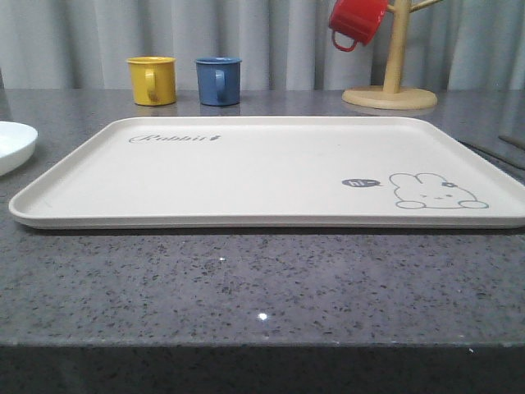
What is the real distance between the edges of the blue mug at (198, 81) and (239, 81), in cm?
6.4
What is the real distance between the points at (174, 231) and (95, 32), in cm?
68.6
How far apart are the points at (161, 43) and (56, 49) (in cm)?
19.4
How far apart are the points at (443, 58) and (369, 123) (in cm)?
42.8
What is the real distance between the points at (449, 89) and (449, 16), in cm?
14.9
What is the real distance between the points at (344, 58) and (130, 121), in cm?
44.2
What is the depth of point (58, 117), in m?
0.797
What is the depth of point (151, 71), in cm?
60.9
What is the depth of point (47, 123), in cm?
79.8
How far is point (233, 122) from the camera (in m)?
0.505
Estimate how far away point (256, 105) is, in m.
0.783
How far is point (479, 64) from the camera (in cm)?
76.8
